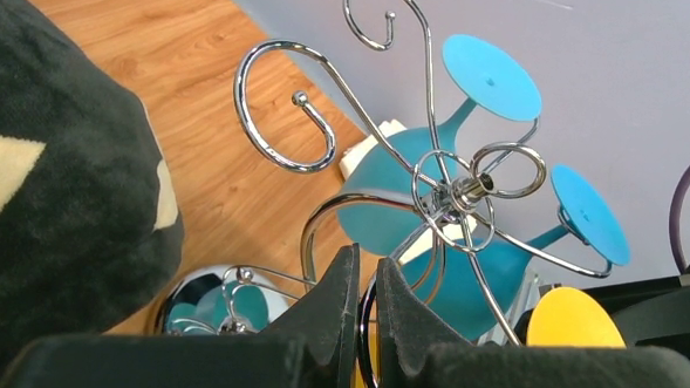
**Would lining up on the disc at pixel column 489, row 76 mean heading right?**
Yes

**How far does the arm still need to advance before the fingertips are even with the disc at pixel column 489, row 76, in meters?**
0.172 m

